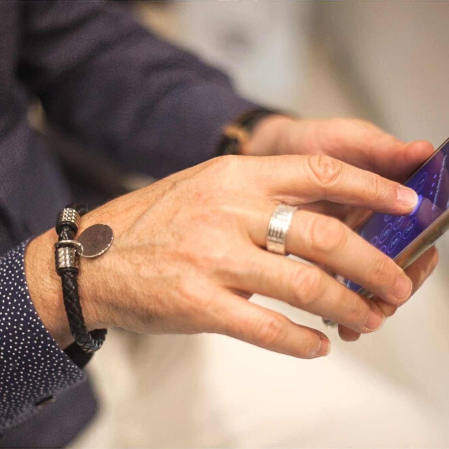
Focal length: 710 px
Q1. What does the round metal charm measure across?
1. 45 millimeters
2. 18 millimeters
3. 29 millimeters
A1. 2.

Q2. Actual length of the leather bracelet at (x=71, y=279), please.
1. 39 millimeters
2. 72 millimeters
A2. 2.

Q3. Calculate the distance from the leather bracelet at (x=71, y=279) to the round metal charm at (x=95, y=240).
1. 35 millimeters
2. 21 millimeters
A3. 2.

